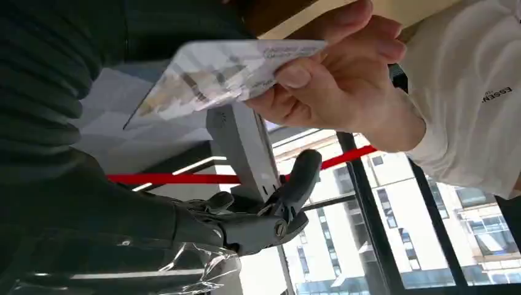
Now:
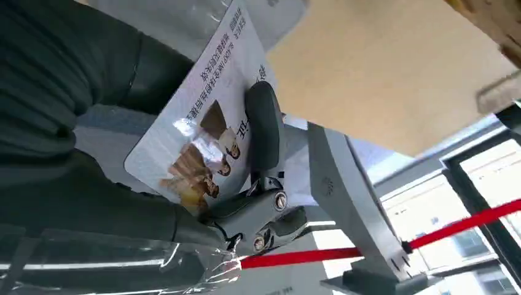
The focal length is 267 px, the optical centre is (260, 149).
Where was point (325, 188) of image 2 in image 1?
[219, 121]
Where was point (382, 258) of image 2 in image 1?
[255, 184]
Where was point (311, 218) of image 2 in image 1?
[216, 153]
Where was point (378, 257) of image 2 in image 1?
[252, 183]
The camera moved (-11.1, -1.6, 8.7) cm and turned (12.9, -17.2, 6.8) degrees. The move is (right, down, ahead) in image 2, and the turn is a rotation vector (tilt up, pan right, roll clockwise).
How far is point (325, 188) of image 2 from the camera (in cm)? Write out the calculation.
Same point in image 1: (219, 121)
Lens distortion: small
Corrected for the turn = (219, 121) rotated by (-12.9, 17.2, -6.8) degrees = (300, 182)
Shift in x = 300 − 325 = -25 px
Pixels from centre = 300 − 260 = 40 px
Depth = (focal length × move right − pixels from centre × move ahead) / shift = (267 × (-11.1) − 40 × 8.7) / (-25) = (-2963.7 − 348) / (-25) = -3311.7 / (-25) = 132.5 cm
